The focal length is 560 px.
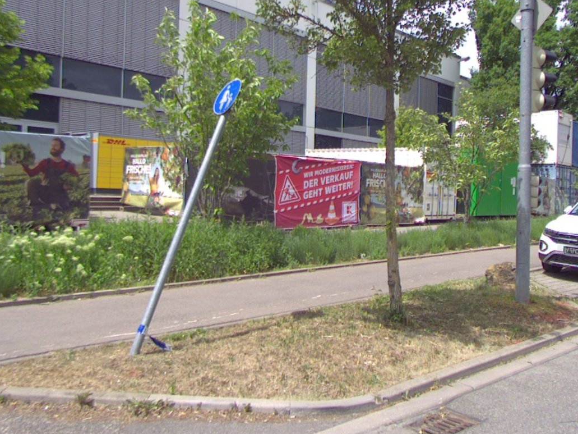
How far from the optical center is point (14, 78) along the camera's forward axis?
14117 mm

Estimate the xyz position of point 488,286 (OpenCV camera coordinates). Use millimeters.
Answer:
(2880, 959, 8063)

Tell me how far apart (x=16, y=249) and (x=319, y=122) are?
24007 mm

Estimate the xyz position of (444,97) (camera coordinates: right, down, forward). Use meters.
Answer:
(10.99, -8.10, 39.02)

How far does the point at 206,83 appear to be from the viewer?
10.1 m

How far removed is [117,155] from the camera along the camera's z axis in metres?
20.2

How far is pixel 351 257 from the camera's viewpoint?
1044 cm

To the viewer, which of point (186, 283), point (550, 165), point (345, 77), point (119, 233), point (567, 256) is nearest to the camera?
point (345, 77)

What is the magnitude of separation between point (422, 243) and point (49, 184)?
7874 millimetres

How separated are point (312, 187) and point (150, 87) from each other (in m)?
7.56

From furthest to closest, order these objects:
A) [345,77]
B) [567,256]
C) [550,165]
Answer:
[550,165] > [567,256] > [345,77]

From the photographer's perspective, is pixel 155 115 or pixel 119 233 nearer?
pixel 119 233

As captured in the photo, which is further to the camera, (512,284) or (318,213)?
(318,213)

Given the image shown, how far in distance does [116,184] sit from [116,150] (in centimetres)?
122

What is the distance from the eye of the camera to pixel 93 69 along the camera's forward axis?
2067cm

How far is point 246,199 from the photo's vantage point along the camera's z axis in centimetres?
1478

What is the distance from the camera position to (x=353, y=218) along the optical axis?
57.6 feet

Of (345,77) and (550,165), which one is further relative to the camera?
(550,165)

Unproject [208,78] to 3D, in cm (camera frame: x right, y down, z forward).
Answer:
(-129, -214, 884)

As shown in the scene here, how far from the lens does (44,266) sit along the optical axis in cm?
686

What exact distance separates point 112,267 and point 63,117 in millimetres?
14267

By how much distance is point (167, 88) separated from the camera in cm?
967

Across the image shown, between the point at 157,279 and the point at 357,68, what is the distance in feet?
12.7
